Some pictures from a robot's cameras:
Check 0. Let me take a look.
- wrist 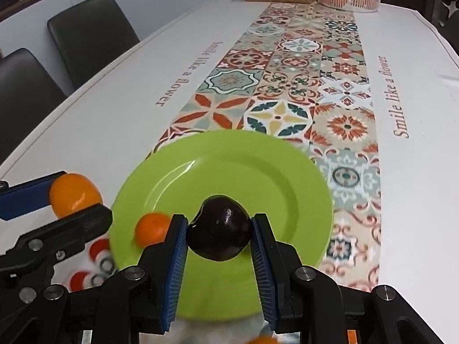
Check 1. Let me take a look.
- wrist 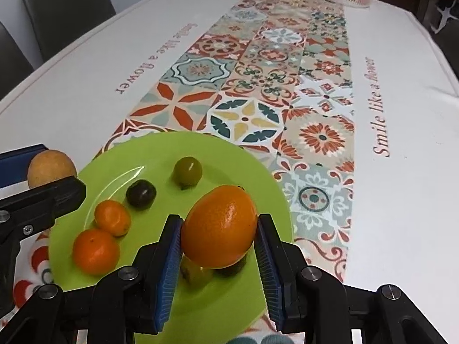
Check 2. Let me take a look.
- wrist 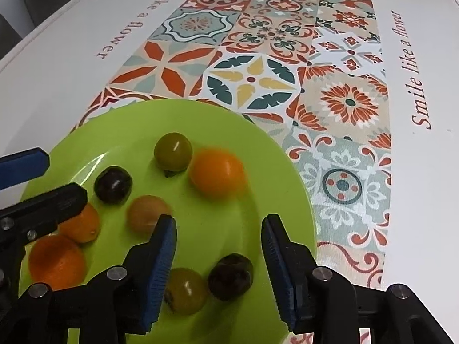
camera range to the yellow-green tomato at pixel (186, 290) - 0.132 m
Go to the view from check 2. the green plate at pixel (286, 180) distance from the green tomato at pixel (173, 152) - 0.079 m
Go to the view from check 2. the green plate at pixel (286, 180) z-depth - 0.175 m
